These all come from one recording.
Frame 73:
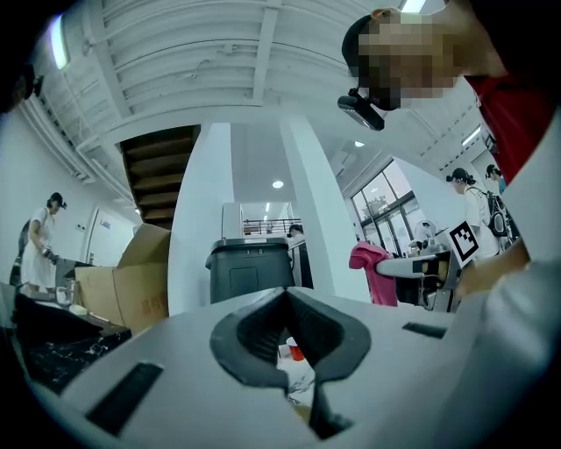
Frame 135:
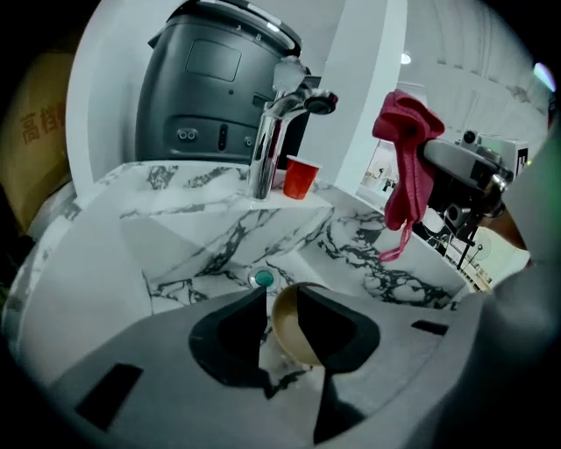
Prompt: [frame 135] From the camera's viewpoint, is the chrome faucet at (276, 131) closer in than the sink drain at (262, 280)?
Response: Yes.

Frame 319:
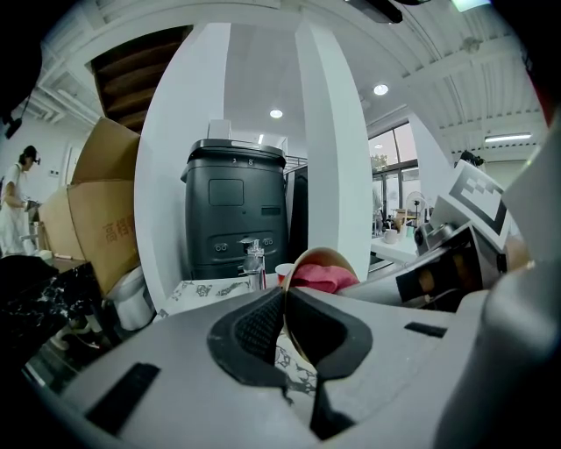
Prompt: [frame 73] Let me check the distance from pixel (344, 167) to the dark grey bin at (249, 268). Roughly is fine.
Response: 565 cm.

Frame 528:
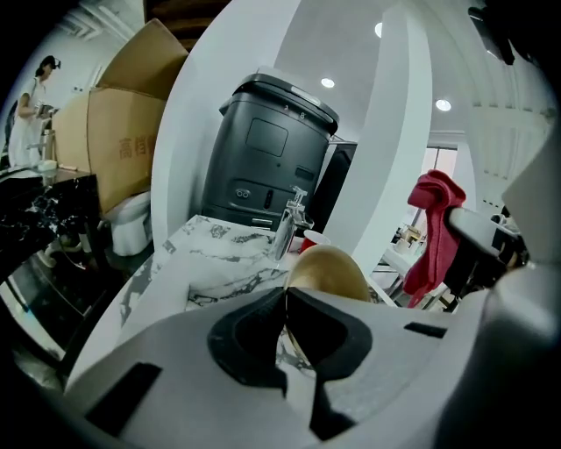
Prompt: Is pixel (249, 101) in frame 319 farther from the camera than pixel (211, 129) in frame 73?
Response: Yes.

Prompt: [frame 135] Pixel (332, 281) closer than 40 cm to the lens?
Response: Yes.

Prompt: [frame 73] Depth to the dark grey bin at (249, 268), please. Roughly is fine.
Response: 75 cm.

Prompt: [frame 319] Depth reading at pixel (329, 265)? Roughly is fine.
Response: 15 cm.

